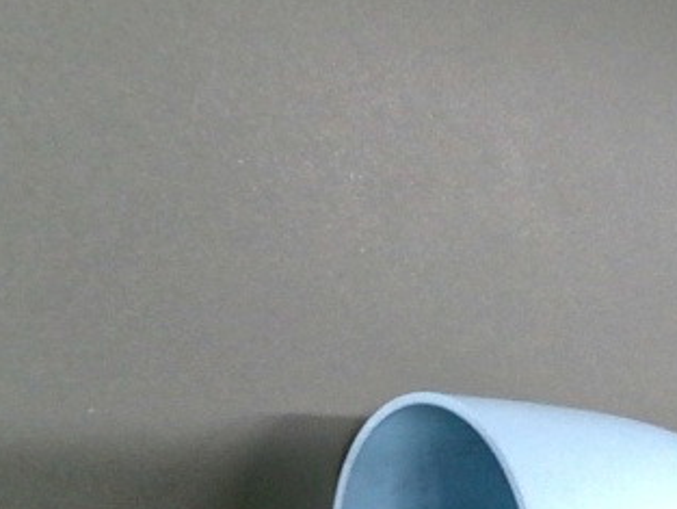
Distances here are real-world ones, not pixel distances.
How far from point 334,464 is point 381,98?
10.1 cm

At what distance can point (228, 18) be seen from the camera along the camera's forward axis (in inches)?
8.50

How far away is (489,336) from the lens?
0.251 metres

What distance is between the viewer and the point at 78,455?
0.193 meters

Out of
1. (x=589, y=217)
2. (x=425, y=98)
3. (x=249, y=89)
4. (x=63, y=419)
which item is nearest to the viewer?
(x=63, y=419)

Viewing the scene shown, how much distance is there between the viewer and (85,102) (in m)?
0.198

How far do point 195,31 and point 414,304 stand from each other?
0.301ft

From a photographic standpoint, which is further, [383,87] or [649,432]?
[383,87]

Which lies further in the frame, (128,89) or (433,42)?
(433,42)

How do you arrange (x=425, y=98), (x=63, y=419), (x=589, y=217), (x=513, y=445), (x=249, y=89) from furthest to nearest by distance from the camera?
(x=589, y=217) > (x=425, y=98) > (x=249, y=89) > (x=63, y=419) > (x=513, y=445)

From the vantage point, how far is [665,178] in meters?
0.294

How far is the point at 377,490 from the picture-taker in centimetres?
20.4

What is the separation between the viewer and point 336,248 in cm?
22.7

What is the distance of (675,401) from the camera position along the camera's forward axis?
0.291 meters

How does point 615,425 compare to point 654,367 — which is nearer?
point 615,425

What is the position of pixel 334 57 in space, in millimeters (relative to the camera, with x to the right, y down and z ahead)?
(0, -53, 230)

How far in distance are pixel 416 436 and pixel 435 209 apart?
72mm

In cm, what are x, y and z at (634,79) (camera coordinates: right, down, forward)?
(10.5, -6.2, 28.8)

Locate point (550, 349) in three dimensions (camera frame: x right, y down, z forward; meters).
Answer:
(0.068, 0.031, 0.262)

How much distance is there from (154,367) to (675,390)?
0.621 ft

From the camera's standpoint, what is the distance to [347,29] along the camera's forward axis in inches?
9.16

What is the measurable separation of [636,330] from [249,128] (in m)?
0.154

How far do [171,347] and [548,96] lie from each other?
14.4 centimetres
